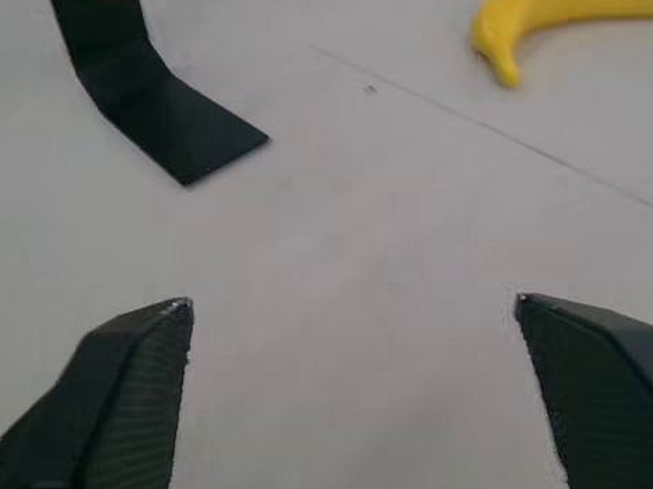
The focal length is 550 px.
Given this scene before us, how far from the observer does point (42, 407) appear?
0.06m

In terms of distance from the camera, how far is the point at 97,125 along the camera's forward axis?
0.33 meters

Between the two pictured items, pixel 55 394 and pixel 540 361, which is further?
pixel 540 361

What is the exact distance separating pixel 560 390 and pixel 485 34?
0.31 meters

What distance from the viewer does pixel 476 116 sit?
320 millimetres

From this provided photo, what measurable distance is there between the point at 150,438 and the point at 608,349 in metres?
0.06

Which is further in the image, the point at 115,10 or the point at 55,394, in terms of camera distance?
the point at 115,10

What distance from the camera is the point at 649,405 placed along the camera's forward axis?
6.6 centimetres

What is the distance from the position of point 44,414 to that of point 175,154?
25.1 cm

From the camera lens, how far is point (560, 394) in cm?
9.0

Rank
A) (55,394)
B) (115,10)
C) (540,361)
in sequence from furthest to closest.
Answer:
(115,10) → (540,361) → (55,394)

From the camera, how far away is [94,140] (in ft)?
1.03

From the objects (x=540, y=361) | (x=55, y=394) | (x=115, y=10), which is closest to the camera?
(x=55, y=394)

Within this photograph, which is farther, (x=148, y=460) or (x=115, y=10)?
(x=115, y=10)

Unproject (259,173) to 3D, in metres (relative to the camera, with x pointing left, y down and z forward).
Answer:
(0.036, -0.037, 0.288)

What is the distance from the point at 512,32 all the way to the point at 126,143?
256mm

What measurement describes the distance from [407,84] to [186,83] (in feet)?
0.47

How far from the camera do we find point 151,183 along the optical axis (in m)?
0.28

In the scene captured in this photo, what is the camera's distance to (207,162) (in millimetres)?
290

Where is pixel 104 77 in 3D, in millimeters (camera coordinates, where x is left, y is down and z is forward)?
(139, -104, 336)

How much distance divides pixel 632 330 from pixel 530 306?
0.077 feet

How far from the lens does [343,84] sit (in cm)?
34.8

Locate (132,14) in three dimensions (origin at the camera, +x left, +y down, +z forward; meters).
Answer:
(0.121, -0.143, 0.335)
